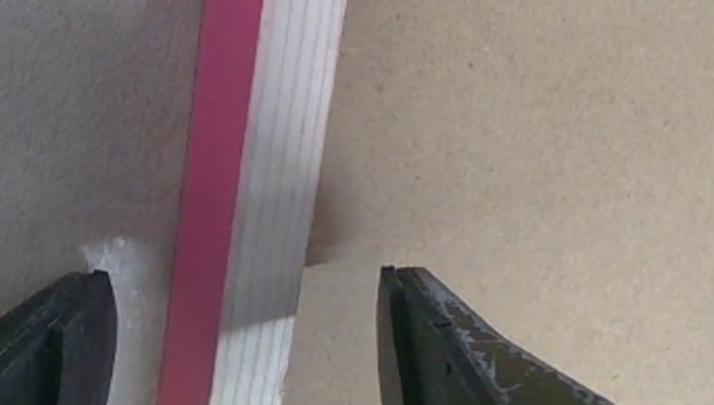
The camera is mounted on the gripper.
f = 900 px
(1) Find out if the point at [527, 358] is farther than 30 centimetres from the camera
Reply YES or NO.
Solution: NO
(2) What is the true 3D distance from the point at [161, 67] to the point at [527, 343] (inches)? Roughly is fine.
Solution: ~4 inches
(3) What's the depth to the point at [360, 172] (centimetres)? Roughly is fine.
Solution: Depth: 17 centimetres.
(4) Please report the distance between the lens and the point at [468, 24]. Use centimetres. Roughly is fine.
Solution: It's 17 centimetres away.
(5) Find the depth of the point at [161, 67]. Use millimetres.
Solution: 141 millimetres, roughly.
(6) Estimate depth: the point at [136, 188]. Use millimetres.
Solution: It's roughly 147 millimetres from the lens.
